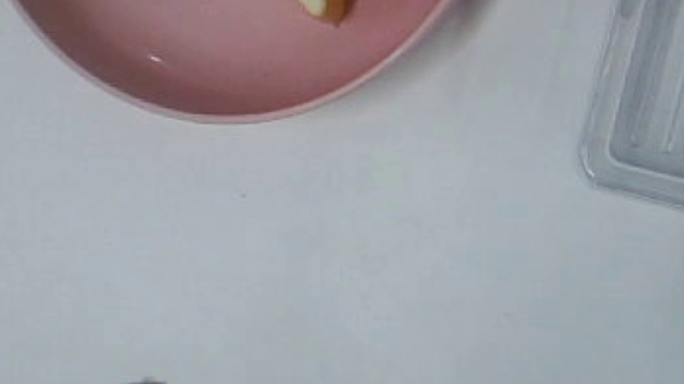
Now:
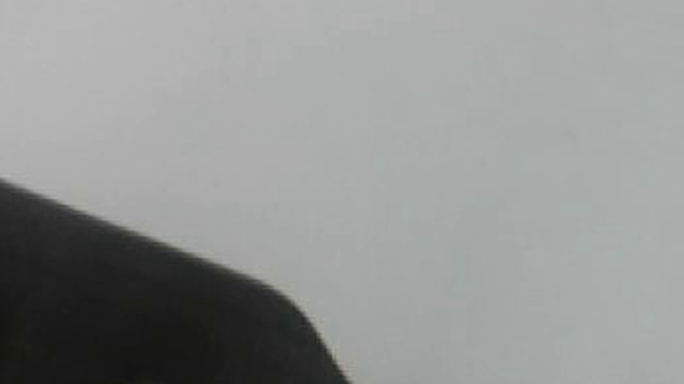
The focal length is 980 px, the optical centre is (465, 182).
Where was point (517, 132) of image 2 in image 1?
out of view
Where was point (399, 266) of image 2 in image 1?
out of view
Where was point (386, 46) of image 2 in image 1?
out of view
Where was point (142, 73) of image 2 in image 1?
out of view
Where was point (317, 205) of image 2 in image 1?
out of view
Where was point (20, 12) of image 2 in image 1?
out of view
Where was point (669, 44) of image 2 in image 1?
out of view
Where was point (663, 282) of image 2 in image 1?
out of view
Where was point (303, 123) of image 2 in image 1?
out of view
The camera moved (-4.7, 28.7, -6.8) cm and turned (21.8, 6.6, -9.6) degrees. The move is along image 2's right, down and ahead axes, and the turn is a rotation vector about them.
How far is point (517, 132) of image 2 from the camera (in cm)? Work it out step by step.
Match in image 1: out of view, so can't triangulate
Depth by eye ~ 35.3 cm
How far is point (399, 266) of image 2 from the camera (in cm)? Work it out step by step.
Match in image 1: out of view, so can't triangulate
Depth by eye ~ 33.9 cm
